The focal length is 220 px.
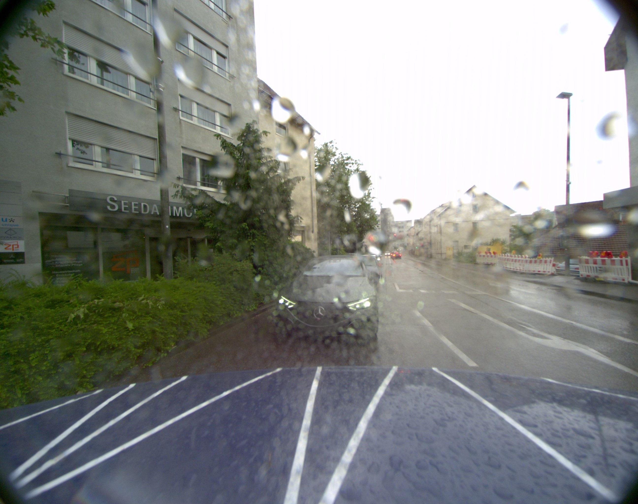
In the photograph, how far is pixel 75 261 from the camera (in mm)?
8451

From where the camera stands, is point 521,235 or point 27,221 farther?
point 521,235

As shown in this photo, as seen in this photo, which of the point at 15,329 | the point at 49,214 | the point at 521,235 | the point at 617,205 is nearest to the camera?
the point at 15,329

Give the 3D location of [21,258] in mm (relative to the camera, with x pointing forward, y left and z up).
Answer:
(5786, 7727, -98)

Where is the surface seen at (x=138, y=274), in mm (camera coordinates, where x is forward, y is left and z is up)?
(9885, 8016, -895)

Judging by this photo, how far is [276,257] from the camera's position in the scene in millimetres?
7414

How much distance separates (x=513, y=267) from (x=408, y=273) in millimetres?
7729

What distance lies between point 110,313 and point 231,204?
564cm

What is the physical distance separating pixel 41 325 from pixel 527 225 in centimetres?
8837

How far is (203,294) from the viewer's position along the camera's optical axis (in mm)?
4549

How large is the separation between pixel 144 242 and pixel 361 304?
10668 mm

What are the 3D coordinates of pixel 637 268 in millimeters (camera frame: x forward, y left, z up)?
(8908, -12598, -573)

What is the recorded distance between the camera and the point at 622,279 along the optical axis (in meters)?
8.76

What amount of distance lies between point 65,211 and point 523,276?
2168cm

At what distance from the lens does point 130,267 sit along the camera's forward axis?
31.6ft

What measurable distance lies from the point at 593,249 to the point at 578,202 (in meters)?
20.9

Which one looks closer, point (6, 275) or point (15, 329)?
point (15, 329)

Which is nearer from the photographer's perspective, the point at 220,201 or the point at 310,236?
the point at 220,201

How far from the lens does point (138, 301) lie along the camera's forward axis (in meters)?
3.53

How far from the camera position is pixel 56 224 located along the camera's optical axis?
25.4 feet

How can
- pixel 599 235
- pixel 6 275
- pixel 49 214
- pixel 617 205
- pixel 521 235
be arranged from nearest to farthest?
pixel 6 275 < pixel 49 214 < pixel 617 205 < pixel 599 235 < pixel 521 235

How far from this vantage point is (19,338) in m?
2.26

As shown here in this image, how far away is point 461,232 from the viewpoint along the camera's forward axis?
36.5 meters
